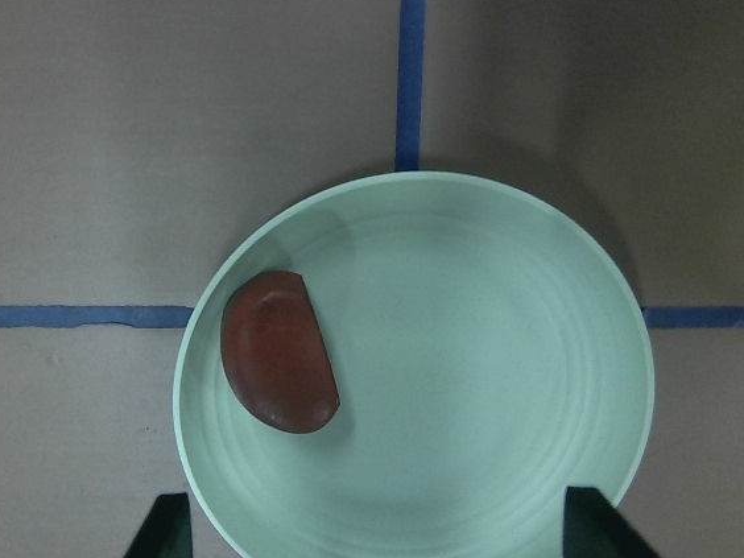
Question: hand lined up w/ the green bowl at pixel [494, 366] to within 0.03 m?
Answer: No.

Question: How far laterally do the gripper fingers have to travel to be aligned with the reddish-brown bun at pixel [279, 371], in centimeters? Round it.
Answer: It comes to 3 cm left.

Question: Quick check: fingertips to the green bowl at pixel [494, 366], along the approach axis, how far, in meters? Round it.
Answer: I'd say 0.11 m.

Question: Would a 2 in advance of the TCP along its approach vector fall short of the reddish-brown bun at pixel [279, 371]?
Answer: Yes.

